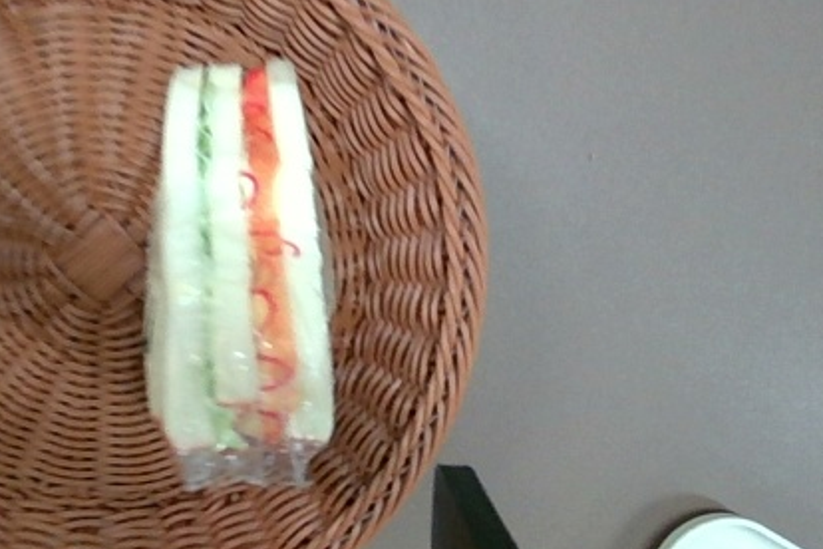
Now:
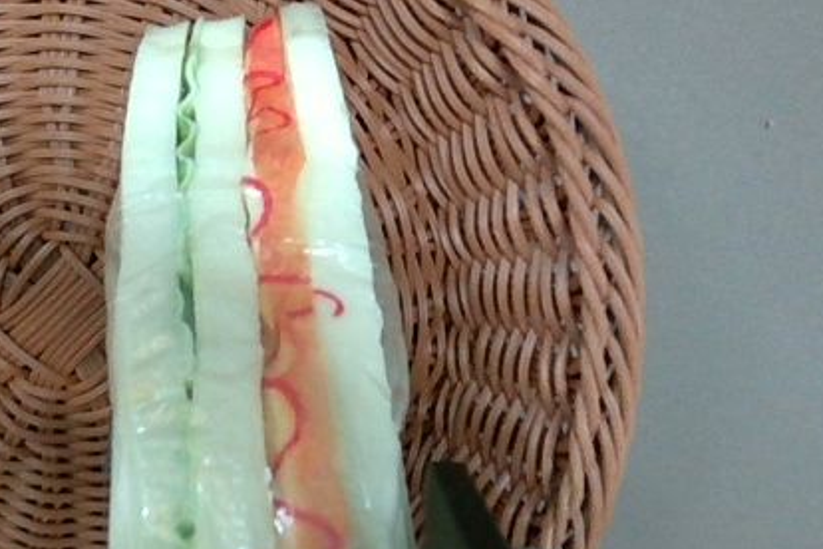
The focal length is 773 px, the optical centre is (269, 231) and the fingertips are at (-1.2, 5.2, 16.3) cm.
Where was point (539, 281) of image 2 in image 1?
[424, 251]
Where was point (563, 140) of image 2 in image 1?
[440, 161]
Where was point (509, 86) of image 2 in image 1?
[410, 124]
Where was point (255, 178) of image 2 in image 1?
[248, 172]
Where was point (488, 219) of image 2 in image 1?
[395, 209]
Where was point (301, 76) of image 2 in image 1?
[278, 109]
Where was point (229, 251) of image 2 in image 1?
[232, 214]
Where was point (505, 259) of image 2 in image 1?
[405, 236]
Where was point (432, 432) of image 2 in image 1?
[352, 356]
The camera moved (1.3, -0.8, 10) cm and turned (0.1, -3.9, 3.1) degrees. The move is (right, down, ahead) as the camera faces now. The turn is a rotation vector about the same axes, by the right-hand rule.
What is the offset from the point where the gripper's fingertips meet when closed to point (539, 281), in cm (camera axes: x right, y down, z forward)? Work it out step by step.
Same point in image 1: (424, 251)
Lens distortion: small
Corrected for the turn = (424, 251) rotated by (-0.1, 3.9, -3.1) degrees = (480, 243)
Disparity in x = 480 - 539 = -59 px
Pixels from centre = 480 - 269 = 211 px
Depth = (focal length * move right - pixels from centre * move ahead) / disparity = (773 * 1.3 - 211 * 10) / (-59) = (1004.9 - 2110) / (-59) = -1105.1 / (-59) = 18.7 cm
Right of the camera = (x - centre x) * depth / focal length = (539 - 269) * 18.7 / 773 = 6.5 cm
Down from the camera = (y - centre y) * depth / focal length = (281 - 231) * 18.7 / 773 = 1.2 cm
Offset = (right, down, depth) - fingertips = (6.5, 1.2, 18.7) - (-1.2, 5.2, 16.3) = (7.7, -4.0, 2.4) cm
Between the fingers? no
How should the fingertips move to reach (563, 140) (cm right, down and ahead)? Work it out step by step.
Same point in image 1: (440, 161)
Lens distortion: small
Corrected for the turn = (440, 161) rotated by (-0.1, 3.9, -3.1) degrees = (492, 150)
Disparity in x = 492 - 563 = -71 px
Pixels from centre = 492 - 269 = 223 px
Depth = (focal length * move right - pixels from centre * move ahead) / disparity = (773 * 1.3 - 223 * 10) / (-71) = (1004.9 - 2230) / (-71) = -1225.1 / (-71) = 17.3 cm
Right of the camera = (x - centre x) * depth / focal length = (563 - 269) * 17.3 / 773 = 6.6 cm
Down from the camera = (y - centre y) * depth / focal length = (140 - 231) * 17.3 / 773 = -2.0 cm
Offset = (right, down, depth) - fingertips = (6.6, -2.0, 17.3) - (-1.2, 5.2, 16.3) = (7.8, -7.2, 1.0) cm
Between the fingers? no
